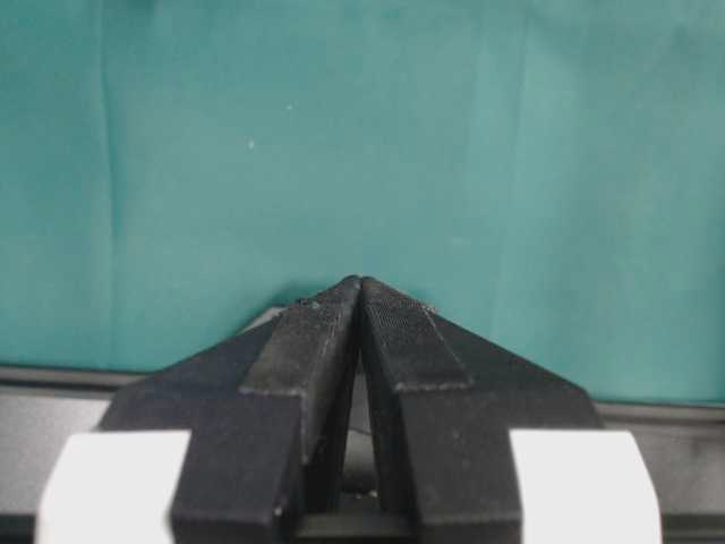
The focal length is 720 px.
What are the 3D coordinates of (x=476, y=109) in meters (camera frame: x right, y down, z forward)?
(0.040, -0.050, 0.227)

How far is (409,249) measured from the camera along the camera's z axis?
0.773ft

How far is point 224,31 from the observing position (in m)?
0.218

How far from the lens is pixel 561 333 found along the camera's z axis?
244 mm

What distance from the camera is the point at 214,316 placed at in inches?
9.35

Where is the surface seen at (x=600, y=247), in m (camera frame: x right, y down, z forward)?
(0.083, -0.007, 0.238)

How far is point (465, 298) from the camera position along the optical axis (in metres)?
0.240

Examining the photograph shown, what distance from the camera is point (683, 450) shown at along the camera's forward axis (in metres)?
0.244

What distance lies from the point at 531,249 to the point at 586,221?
0.065 ft

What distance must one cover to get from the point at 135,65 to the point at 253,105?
0.037 m

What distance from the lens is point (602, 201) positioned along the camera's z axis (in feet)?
0.770

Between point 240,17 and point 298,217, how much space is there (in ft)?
0.207

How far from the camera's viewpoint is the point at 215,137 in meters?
0.225

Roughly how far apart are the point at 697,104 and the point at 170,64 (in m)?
0.166

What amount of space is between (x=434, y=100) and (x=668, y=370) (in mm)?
123

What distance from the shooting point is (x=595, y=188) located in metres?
0.234

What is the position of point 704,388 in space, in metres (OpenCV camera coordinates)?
(0.123, 0.042, 0.249)

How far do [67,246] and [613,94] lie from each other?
180 millimetres
